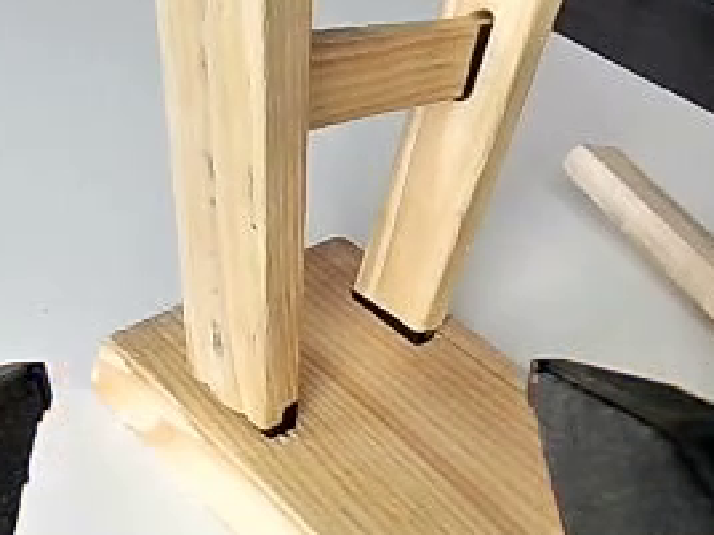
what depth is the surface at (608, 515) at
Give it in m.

That's 0.082 m.

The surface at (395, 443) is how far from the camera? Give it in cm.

The camera is 28.2 cm from the surface at (395, 443).

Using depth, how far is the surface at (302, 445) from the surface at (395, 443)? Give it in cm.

My estimate is 3.6 cm.

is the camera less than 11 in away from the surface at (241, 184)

Yes

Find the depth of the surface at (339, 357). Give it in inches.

Maybe 12.1 in.

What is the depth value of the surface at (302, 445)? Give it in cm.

I'd estimate 26.5 cm.

